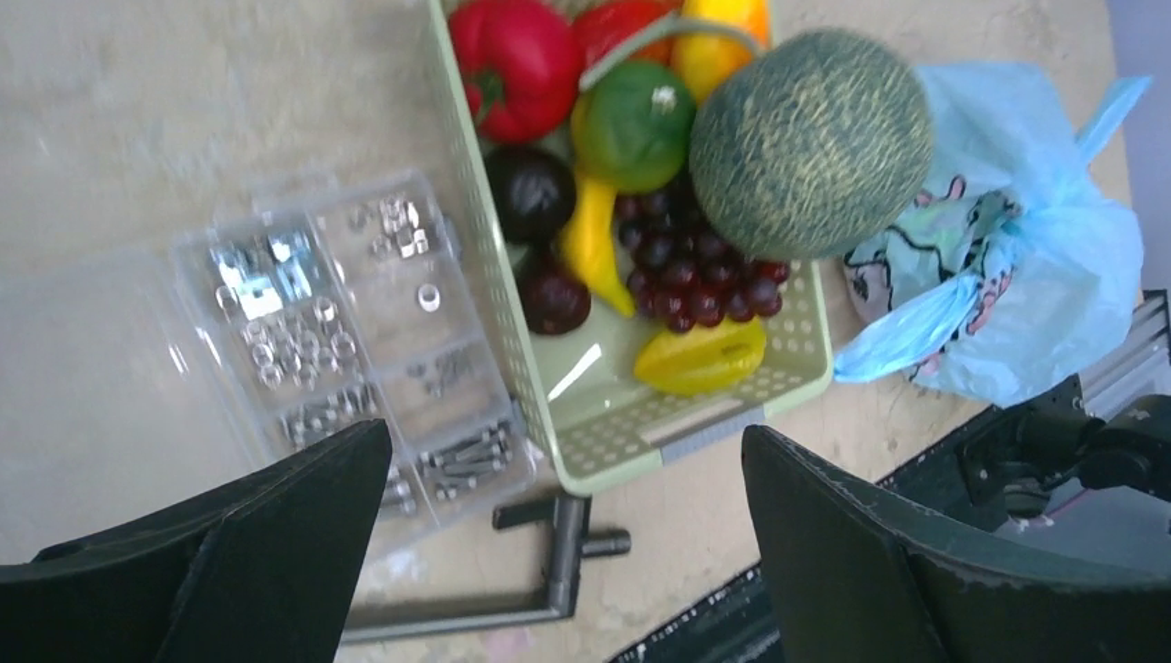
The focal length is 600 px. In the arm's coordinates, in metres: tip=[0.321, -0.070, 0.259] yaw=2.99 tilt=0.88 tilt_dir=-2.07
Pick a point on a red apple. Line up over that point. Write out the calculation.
Red apple: at (519, 62)
Spot straight below the gripper: (428, 364)
Error right in the image ≈ 0.035 m
Error up in the image ≈ 0.161 m
Image right, in the arm's axes = (cos(yaw), sin(yaw)) = (cos(2.99), sin(2.99)) = (-0.989, 0.151)
Image up, in the arm's axes = (-sin(yaw), cos(yaw)) = (-0.151, -0.989)
Move = error right × image right + error up × image up = 0.035 × (-0.989, 0.151) + 0.161 × (-0.151, -0.989) = (-0.059, -0.154) m
Target = tip + move = (0.321, -0.070) + (-0.059, -0.154) = (0.262, -0.224) m
Length of the move = √((-0.059)² + (-0.154)²) = 0.165 m
Lined up before moving (within 0.02 m)? 0.165 ≥ 0.02, so no
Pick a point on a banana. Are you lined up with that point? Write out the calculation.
Banana: at (591, 228)
Spot straight below the gripper: (428, 364)
Error right in the image ≈ 0.096 m
Error up in the image ≈ 0.086 m
Image right, in the arm's axes = (cos(yaw), sin(yaw)) = (cos(2.99), sin(2.99)) = (-0.989, 0.151)
Image up, in the arm's axes = (-sin(yaw), cos(yaw)) = (-0.151, -0.989)
Move = error right × image right + error up × image up = 0.096 × (-0.989, 0.151) + 0.086 × (-0.151, -0.989) = (-0.108, -0.071) m
Target = tip + move = (0.321, -0.070) + (-0.108, -0.071) = (0.213, -0.141) m
Length of the move = √((-0.108)² + (-0.071)²) = 0.129 m
Lined up (within 0.02 m)? 0.129 ≥ 0.02, so no
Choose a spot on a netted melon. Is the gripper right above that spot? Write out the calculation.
Netted melon: at (811, 144)
Spot straight below the gripper: (428, 364)
Error right in the image ≈ 0.143 m
Error up in the image ≈ 0.107 m
Image right, in the arm's axes = (cos(yaw), sin(yaw)) = (cos(2.99), sin(2.99)) = (-0.989, 0.151)
Image up, in the arm's axes = (-sin(yaw), cos(yaw)) = (-0.151, -0.989)
Move = error right × image right + error up × image up = 0.143 × (-0.989, 0.151) + 0.107 × (-0.151, -0.989) = (-0.158, -0.084) m
Target = tip + move = (0.321, -0.070) + (-0.158, -0.084) = (0.163, -0.154) m
Length of the move = √((-0.158)² + (-0.084)²) = 0.179 m
Lined up (within 0.02 m)? 0.179 ≥ 0.02, so no
